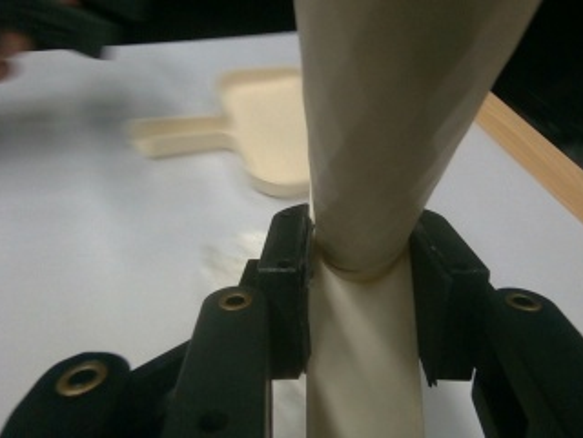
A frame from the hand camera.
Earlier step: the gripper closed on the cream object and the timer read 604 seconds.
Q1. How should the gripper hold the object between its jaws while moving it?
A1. Keep a firm, steady grip on it so that it doesn't slip or twist.

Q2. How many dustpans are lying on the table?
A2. One

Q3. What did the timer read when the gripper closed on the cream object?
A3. The timer read 604 seconds.

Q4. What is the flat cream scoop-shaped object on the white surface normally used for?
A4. It is normally used for collecting swept-up dirt or debris.

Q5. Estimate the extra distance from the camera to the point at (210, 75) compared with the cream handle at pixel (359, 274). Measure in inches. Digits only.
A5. 13.6

